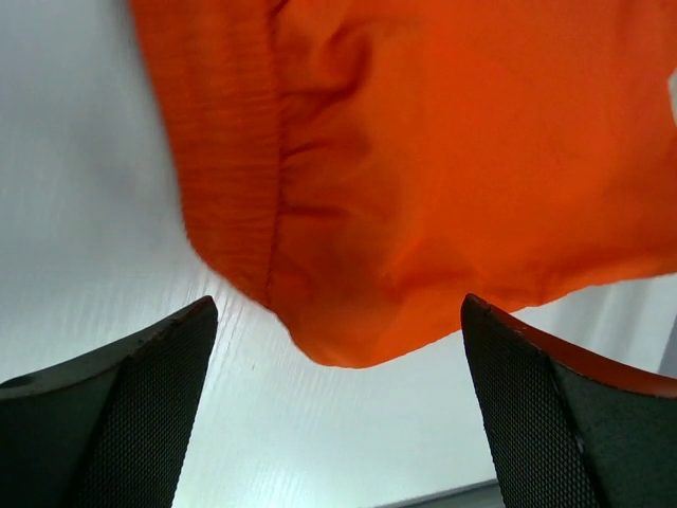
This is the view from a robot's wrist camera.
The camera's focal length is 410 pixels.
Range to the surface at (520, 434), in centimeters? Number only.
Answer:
10.2
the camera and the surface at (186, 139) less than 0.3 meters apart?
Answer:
Yes
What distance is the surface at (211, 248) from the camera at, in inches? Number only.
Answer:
6.9
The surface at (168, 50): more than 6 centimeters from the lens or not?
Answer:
Yes
